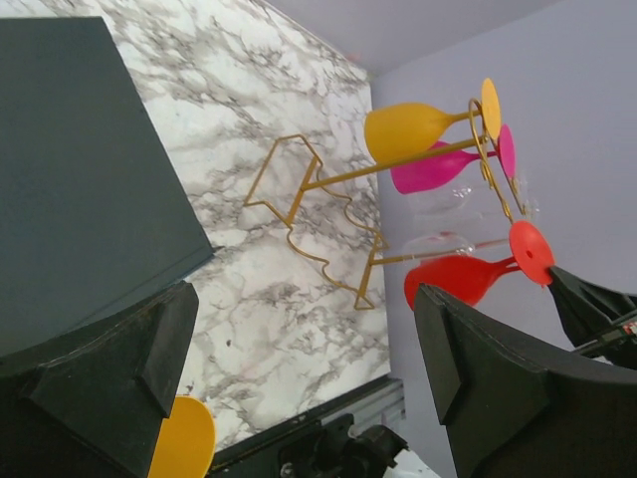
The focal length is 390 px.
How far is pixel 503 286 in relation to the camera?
778mm

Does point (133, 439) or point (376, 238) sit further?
point (376, 238)

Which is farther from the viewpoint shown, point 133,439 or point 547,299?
point 547,299

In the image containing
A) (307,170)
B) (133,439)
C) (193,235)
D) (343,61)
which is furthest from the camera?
(343,61)

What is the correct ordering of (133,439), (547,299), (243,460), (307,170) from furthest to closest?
(547,299) → (307,170) → (243,460) → (133,439)

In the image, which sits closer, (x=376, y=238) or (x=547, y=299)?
(x=547, y=299)

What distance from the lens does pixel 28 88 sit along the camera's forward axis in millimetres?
351

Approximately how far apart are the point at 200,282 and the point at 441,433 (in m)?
0.65

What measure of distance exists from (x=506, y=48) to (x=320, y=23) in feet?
1.26

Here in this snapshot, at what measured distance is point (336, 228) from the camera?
782 millimetres

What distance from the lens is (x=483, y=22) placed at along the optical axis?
79.1 cm

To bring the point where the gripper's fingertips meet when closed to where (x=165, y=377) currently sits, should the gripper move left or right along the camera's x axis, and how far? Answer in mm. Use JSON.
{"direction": "left", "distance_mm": 42}

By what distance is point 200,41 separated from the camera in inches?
22.14

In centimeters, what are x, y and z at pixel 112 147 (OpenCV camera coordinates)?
(-21.9, -10.1, 40.6)

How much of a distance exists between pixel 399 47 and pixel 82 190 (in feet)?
2.43

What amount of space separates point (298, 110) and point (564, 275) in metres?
0.52

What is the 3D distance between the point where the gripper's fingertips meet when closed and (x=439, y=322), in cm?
5.2

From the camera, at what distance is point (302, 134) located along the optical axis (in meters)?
0.72

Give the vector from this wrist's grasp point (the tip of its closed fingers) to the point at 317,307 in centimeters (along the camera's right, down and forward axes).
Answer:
(-0.2, 9.6, 56.1)

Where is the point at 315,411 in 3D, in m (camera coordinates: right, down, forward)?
(-0.012, 0.294, 0.682)

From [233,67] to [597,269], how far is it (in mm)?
707

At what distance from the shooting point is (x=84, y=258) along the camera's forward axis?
37.5cm

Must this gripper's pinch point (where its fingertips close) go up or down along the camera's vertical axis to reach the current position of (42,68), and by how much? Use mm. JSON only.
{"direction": "up", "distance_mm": 183}

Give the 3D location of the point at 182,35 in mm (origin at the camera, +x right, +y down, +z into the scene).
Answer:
(-195, -291, 540)

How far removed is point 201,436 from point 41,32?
40.0cm

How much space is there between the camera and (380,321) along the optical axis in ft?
2.89

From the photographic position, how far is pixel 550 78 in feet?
2.43
